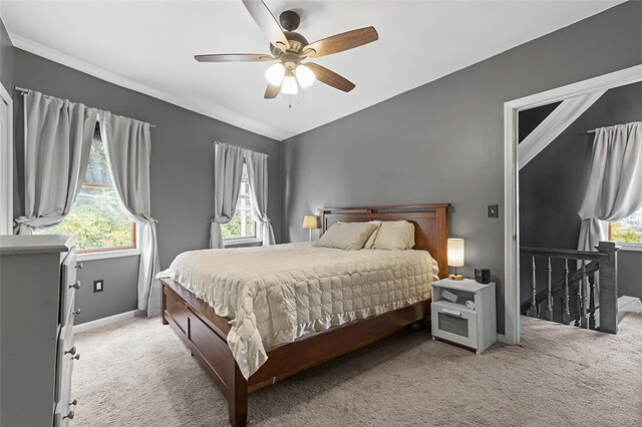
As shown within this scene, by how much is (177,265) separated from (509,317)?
130 inches

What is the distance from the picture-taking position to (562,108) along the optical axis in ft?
11.5

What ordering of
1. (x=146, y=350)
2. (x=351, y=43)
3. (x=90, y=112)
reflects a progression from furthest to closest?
(x=90, y=112) → (x=146, y=350) → (x=351, y=43)

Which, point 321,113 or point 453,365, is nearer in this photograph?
point 453,365

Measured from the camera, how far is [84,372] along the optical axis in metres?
2.28

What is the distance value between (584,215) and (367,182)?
3.26 m

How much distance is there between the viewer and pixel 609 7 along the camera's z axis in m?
2.23

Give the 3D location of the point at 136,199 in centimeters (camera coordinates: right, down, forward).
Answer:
(-227, -17, 356)

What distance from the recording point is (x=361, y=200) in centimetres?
425

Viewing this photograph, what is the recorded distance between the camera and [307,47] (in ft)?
6.93

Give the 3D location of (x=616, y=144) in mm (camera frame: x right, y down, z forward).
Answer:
(4162, -968, 4062)

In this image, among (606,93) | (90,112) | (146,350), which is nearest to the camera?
(146,350)

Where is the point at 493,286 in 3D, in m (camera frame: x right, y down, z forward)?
(1.65, 0.70, 2.77)

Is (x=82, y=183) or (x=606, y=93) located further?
(x=606, y=93)

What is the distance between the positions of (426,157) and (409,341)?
6.74ft

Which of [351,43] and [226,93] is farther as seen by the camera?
[226,93]

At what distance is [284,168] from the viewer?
18.6 ft

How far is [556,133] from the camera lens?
12.3 feet

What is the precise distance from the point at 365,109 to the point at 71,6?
3.27 metres

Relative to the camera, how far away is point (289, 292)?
1909 mm

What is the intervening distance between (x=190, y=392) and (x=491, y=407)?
78.5 inches

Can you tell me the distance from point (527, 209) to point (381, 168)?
7.77 ft

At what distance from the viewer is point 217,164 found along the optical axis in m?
4.43
